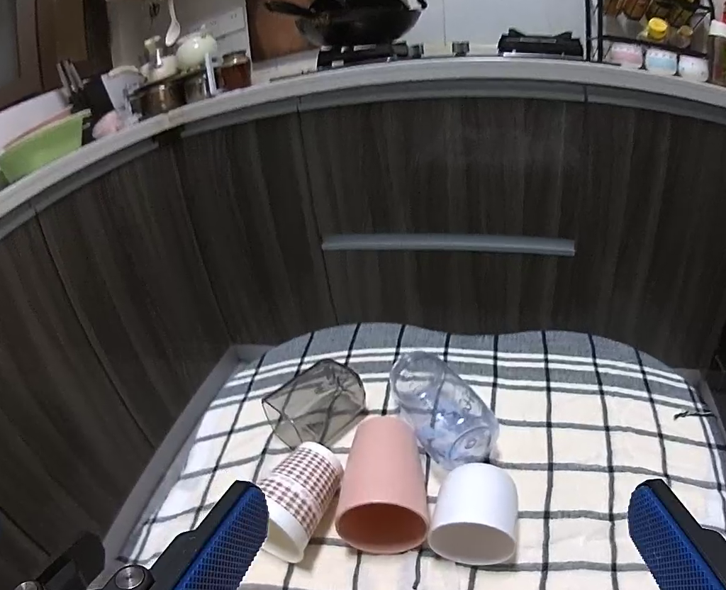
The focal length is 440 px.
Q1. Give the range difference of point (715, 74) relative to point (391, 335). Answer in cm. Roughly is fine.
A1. about 16 cm

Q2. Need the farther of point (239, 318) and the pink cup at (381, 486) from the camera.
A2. point (239, 318)

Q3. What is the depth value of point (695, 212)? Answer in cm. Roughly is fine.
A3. about 72 cm

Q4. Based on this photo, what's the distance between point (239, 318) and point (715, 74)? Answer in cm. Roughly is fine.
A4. about 150 cm

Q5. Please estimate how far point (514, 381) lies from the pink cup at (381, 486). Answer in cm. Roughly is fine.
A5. about 23 cm

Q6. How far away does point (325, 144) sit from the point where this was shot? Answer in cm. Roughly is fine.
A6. about 93 cm

